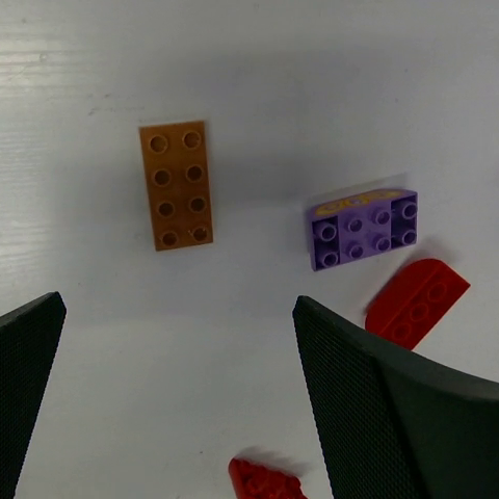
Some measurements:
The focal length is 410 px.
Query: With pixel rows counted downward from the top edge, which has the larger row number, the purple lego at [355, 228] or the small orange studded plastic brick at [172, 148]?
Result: The purple lego.
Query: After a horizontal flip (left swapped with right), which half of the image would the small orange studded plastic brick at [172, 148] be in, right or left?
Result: Right.
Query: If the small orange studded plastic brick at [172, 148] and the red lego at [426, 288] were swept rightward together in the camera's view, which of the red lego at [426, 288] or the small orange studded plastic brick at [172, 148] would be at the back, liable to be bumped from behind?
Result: The small orange studded plastic brick.
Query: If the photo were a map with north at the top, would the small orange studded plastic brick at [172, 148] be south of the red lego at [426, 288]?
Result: No.
